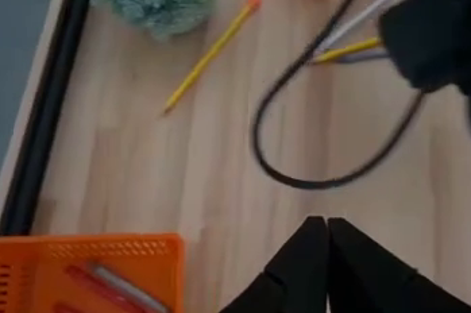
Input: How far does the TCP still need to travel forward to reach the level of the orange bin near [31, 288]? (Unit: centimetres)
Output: The axial distance from the jaws to the orange bin near [31, 288] is 22.4 cm.
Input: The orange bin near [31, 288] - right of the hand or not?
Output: No.
